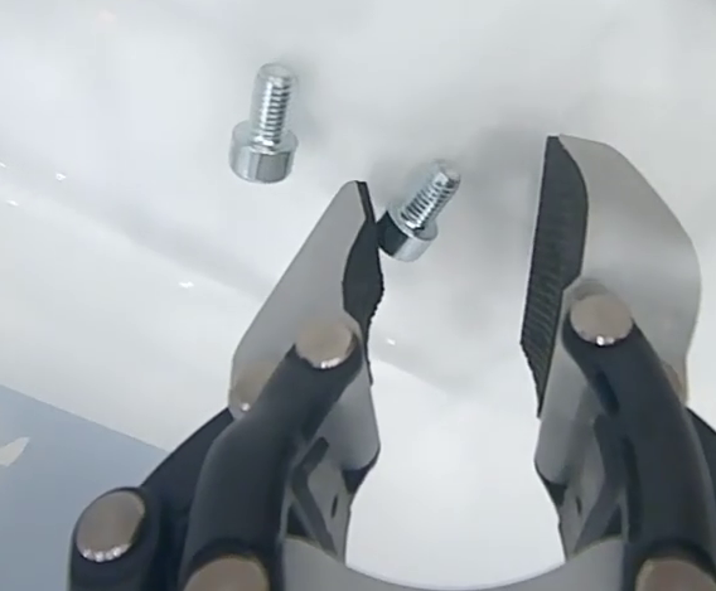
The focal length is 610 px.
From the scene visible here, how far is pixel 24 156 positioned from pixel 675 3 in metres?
0.156

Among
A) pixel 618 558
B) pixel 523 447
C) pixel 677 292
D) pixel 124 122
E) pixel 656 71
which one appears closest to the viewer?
pixel 618 558

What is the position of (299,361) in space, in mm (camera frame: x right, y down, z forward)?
(-8, 9, 91)

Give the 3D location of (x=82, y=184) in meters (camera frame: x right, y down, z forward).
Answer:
(-0.068, -0.027, 0.161)

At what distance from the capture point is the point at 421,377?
20.0 centimetres

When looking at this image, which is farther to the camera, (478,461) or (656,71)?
(478,461)

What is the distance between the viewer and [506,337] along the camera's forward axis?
7.18 inches

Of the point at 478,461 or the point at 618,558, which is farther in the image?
the point at 478,461

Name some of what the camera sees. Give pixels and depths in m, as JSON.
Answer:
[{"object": "bolt", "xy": [419, 216], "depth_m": 0.146}]

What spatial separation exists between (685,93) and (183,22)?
11.3cm

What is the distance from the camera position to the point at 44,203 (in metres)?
0.169

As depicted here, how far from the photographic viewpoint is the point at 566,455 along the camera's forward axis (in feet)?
0.298

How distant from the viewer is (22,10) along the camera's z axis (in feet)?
0.423

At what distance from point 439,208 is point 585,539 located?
83 millimetres

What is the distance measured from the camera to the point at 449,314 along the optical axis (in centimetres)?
17.8

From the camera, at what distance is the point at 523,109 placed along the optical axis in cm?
13.2

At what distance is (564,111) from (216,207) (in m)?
0.089

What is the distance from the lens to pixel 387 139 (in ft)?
0.464
